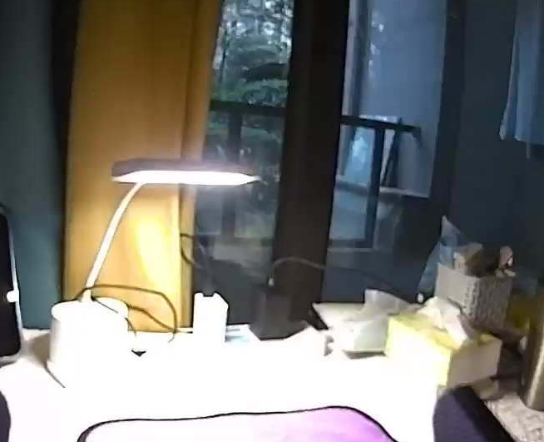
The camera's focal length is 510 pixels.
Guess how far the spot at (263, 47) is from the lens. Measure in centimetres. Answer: about 84.0 cm
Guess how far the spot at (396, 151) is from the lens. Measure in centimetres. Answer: about 274.8 cm
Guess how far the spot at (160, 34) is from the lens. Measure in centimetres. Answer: about 54.2 cm
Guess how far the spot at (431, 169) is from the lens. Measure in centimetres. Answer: about 250.4 cm
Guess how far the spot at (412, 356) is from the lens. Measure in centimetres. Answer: about 60.5 cm
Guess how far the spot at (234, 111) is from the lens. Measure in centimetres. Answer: about 87.3 cm
